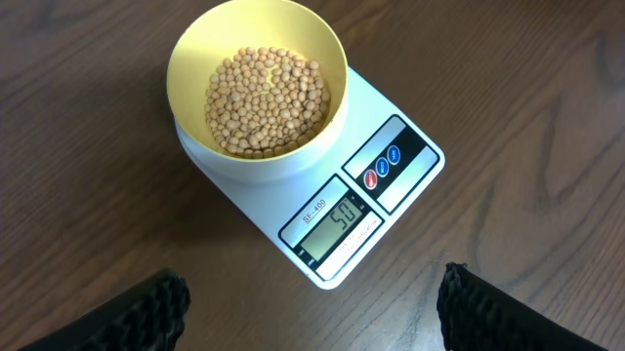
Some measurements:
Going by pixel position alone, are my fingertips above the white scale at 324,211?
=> No.
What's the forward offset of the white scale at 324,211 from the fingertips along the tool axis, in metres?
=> Approx. 0.144 metres.
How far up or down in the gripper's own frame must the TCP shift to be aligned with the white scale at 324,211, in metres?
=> Down: 0.063 metres.
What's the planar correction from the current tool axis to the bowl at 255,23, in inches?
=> Left: 1.8 inches, up: 2.8 inches.
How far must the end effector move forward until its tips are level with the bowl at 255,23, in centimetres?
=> Approx. 19.6 centimetres.
